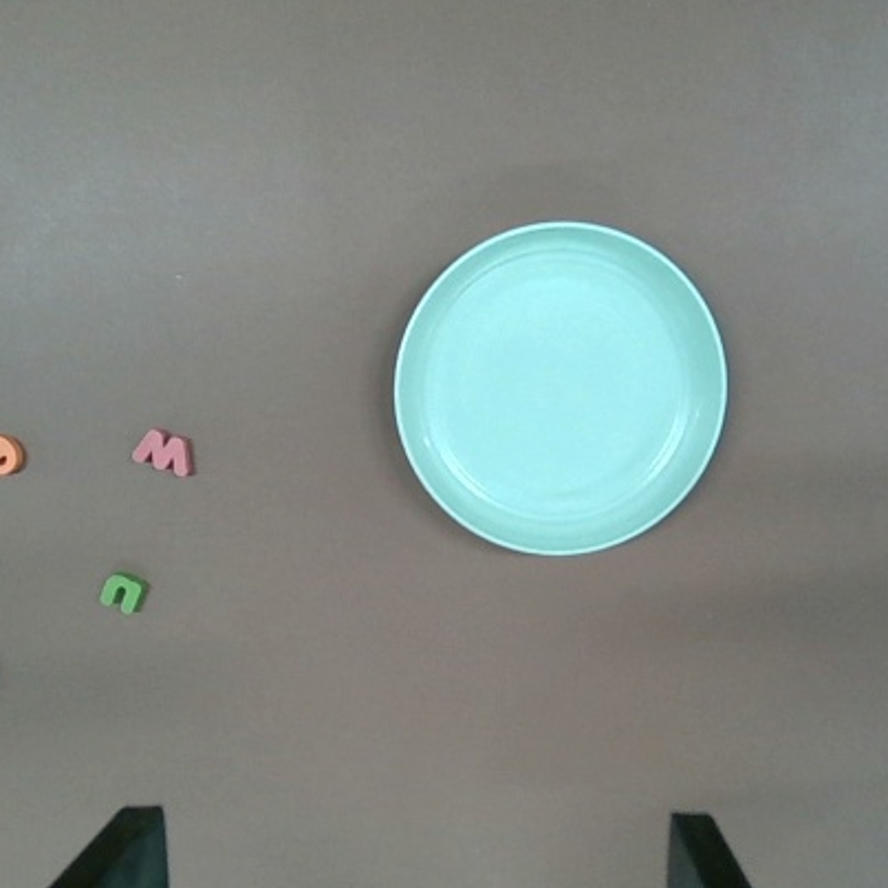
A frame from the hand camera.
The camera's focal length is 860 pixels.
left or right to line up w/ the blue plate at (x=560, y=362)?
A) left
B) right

B) right

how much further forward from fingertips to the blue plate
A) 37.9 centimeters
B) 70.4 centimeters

A) 37.9 centimeters

